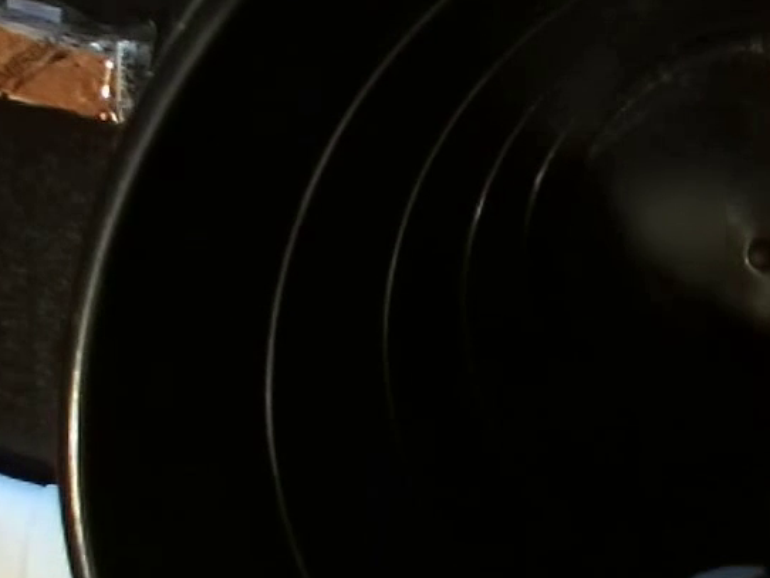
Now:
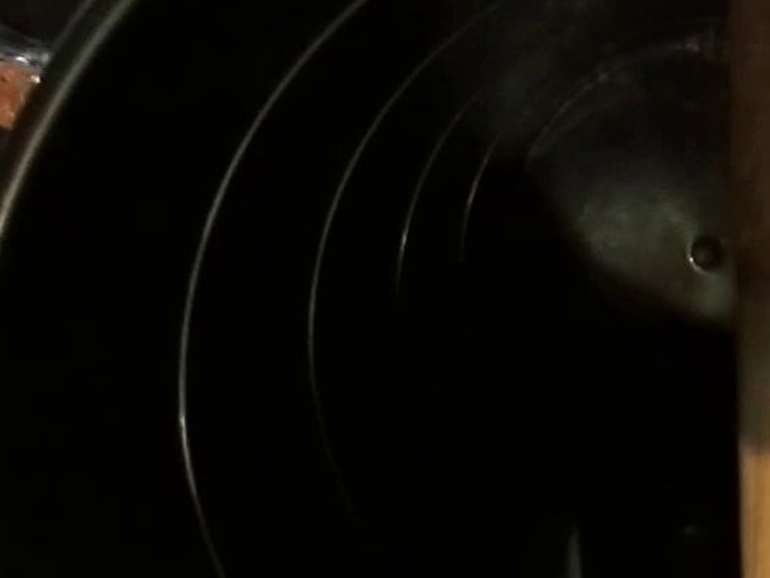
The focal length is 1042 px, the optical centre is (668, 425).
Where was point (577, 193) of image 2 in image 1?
[636, 193]
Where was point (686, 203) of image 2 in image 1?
[744, 204]
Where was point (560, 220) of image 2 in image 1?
[619, 219]
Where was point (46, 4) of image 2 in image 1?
out of view
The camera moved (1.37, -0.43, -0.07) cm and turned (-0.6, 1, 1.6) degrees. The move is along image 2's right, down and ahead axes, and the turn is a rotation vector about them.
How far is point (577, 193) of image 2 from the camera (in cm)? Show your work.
Same point in image 1: (636, 193)
Lens distortion: small
With the camera's turn undone = (636, 193) rotated by (0.6, -1, -1.6) degrees = (611, 183)
Shift in x = 611 - 577 = 34 px
Pixels from centre = 611 - 668 = -57 px
Depth = (focal length · move right - pixels from centre · move ahead) / shift = (1042 · 1.37 - (-57) · (-0.07)) / 34 = (1427.54 - 3.99) / 34 = 1423.55 / 34 = 41.9 cm
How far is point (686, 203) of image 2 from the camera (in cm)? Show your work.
Same point in image 1: (744, 204)
Lens distortion: small
With the camera's turn undone = (744, 204) rotated by (0.6, -1, -1.6) degrees = (720, 191)
Shift in x = 720 - 686 = 34 px
Pixels from centre = 720 - 668 = 52 px
Depth = (focal length · move right - pixels from centre · move ahead) / shift = (1042 · 1.37 - 52 · (-0.07)) / 34 = (1427.54 - (-3.64)) / 34 = 1431.18 / 34 = 42.1 cm
